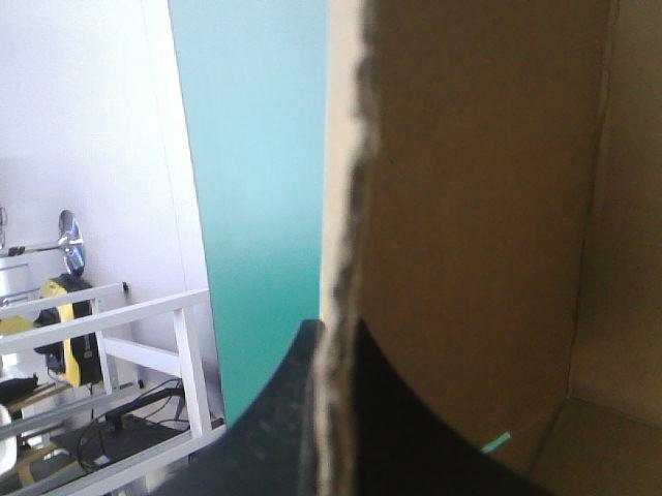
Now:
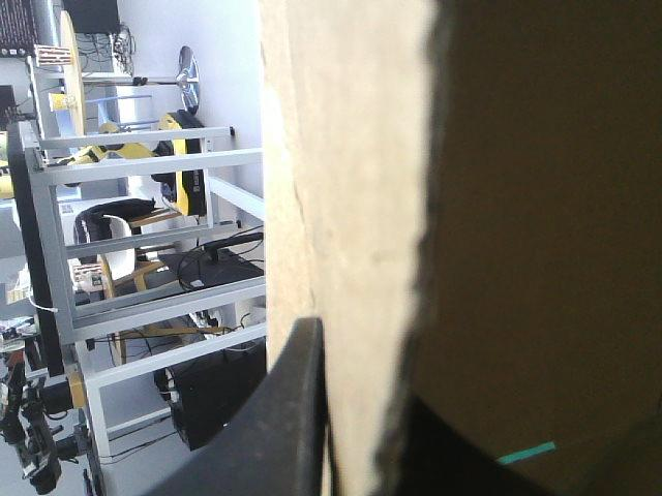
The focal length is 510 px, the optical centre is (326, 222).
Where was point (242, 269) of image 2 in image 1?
[151, 433]
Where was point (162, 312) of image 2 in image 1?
out of view
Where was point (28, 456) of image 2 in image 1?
out of view
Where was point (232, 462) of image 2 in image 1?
on the gripper
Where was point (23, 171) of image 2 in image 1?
out of view
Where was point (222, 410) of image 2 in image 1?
out of view
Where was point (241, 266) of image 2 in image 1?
[150, 430]
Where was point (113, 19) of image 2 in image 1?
out of view
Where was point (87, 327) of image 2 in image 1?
out of view
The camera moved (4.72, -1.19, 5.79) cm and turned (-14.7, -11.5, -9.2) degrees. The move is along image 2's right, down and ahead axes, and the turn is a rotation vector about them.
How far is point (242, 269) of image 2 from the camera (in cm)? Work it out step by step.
Same point in image 1: (151, 433)
Lens distortion: small
Without the rotation = (151, 433) rotated by (14.7, 11.5, 9.2) degrees = (249, 266)
Shift in x = 249 − 242 = 7 px, too small to triangulate
Estimated depth ≈ 318.6 cm
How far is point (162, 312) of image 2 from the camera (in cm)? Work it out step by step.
Same point in image 1: out of view, so can't triangulate
Estimated depth ≈ 250.3 cm
